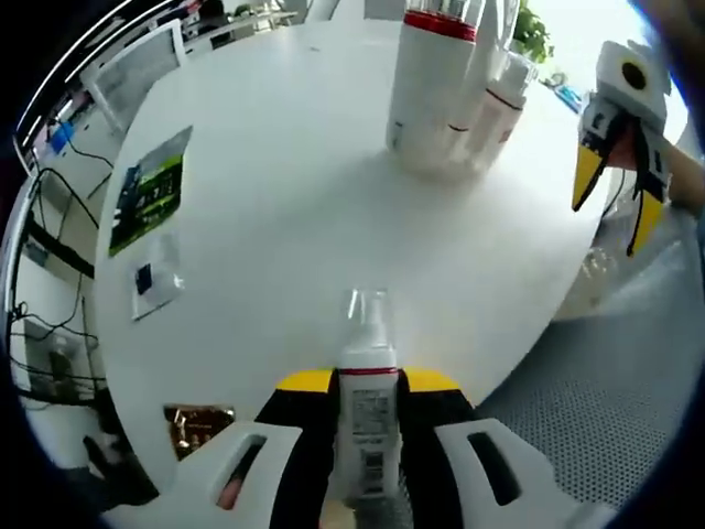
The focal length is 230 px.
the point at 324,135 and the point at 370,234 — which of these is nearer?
the point at 370,234

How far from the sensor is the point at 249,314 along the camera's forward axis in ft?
0.430

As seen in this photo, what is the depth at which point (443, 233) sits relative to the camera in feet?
0.517

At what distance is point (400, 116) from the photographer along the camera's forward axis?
0.142 meters

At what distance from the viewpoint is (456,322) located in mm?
134

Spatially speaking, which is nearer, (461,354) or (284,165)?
(461,354)

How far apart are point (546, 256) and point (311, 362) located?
0.674 feet

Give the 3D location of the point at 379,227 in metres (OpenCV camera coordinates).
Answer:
(0.016, -0.025, 0.157)

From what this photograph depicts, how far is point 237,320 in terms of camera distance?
0.129 metres

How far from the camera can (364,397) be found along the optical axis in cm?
9.5

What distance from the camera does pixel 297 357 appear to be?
0.123m

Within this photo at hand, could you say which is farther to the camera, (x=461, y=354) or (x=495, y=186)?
(x=495, y=186)

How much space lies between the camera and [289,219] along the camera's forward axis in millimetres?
157

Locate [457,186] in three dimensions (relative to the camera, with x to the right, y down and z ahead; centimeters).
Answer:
(8.5, -6.5, 17.7)

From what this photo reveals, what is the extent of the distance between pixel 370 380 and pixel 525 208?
201mm

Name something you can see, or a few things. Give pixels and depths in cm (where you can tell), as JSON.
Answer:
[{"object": "green packet", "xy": [143, 198]}, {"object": "smaller spray bottle", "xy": [498, 110], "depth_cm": 12.0}, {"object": "small card", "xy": [149, 281]}, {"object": "red-banded white bottle", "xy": [432, 83], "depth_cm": 10.6}, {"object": "round white table", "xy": [277, 219], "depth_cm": 15.7}, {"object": "small white spray bottle", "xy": [367, 413], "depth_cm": 9.2}]

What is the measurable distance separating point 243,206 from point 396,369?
15.3 centimetres

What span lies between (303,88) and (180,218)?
226 millimetres
